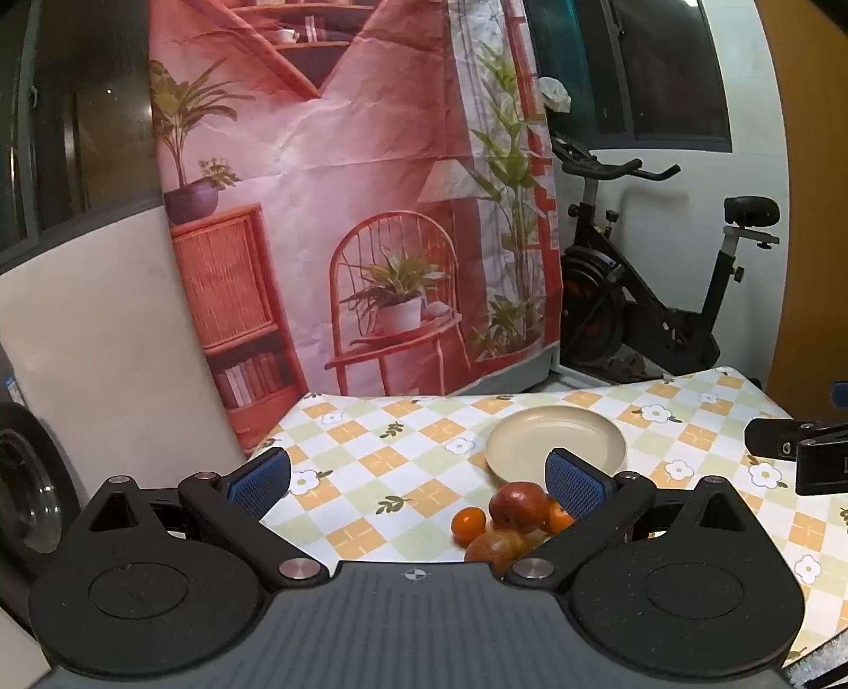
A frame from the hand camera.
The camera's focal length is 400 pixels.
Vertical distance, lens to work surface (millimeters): 357
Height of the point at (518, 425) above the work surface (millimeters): 16
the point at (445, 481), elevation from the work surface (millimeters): 0
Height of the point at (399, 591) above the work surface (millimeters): 301
